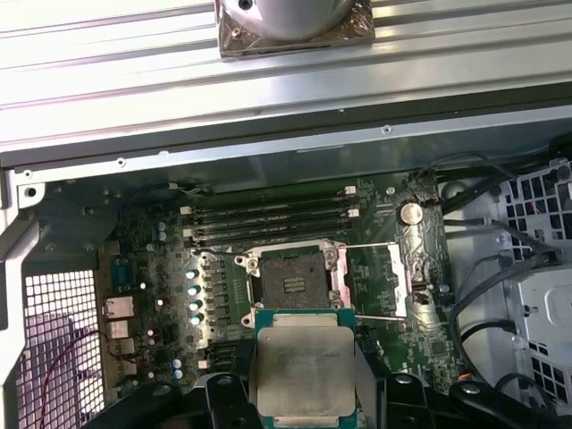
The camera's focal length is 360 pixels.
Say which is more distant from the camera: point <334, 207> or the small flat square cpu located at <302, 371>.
Point <334, 207>.

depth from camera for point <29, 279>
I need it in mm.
Approx. 221 mm.

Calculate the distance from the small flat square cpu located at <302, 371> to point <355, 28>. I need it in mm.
Approx. 330 mm.

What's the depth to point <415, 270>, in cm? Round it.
Approx. 32 cm.

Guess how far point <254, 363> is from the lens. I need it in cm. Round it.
Approx. 14 cm.

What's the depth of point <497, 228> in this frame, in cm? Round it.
Approx. 33 cm.

